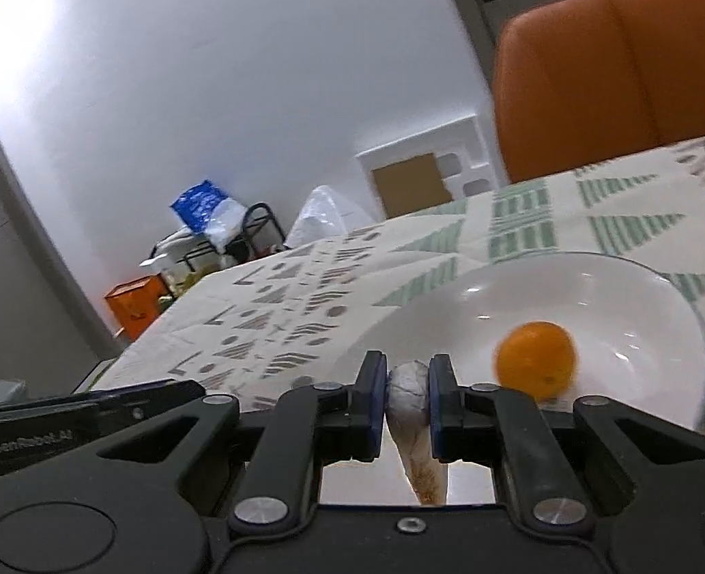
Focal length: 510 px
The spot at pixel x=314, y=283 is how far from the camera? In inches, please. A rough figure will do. Roughly 20 in from the viewpoint.
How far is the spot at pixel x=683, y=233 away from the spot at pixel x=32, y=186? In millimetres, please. approx 2992 mm
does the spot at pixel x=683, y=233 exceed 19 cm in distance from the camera Yes.
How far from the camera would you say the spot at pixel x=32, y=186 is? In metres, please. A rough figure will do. I'd estimate 2.42 m.
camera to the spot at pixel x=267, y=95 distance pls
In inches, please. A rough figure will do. Approximately 71 in.
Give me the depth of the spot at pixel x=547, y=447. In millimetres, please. That's 73 mm.
